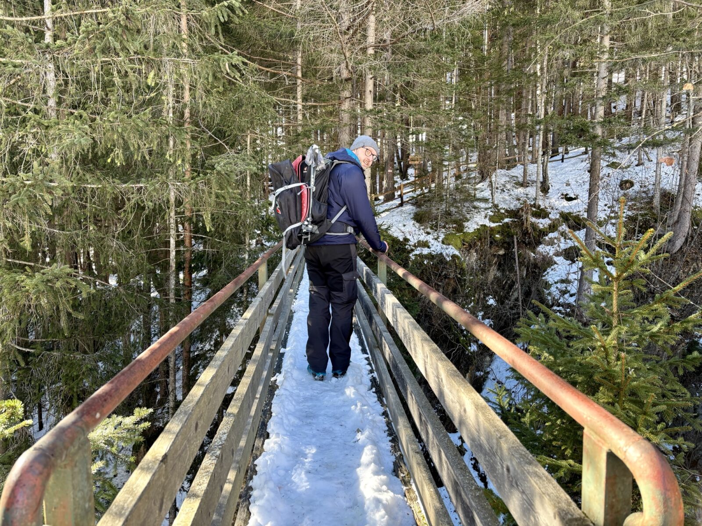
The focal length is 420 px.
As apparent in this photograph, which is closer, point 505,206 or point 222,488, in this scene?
point 222,488

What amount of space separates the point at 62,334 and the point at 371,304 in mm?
6148

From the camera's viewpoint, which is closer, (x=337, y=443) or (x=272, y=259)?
(x=337, y=443)

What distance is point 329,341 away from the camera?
4.71 metres

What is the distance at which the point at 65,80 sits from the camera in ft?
26.2

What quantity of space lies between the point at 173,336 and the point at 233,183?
785 centimetres

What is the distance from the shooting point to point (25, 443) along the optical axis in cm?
663

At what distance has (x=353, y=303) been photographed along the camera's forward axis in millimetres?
4363

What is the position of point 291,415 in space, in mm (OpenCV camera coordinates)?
(-535, 1365, 3785)

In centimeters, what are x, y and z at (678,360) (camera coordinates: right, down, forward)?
(278, 82, 359)

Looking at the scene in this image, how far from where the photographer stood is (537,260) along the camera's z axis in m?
16.9

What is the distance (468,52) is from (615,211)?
10.9 meters

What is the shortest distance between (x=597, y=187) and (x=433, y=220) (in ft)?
21.4

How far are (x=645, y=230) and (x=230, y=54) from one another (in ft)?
56.7

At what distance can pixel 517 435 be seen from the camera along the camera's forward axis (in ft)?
13.1

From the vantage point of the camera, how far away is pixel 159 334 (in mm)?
10039

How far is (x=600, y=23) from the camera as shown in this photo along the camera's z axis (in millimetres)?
10688

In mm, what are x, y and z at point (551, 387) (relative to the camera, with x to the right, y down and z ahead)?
(572, 357, 1212)

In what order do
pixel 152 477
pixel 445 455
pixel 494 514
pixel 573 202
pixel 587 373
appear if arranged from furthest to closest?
pixel 573 202
pixel 587 373
pixel 445 455
pixel 494 514
pixel 152 477

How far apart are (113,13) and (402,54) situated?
30.7ft

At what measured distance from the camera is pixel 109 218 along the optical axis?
831cm

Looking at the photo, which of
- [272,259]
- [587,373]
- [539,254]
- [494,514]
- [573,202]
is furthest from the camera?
[573,202]

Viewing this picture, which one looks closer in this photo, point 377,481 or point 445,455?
point 445,455
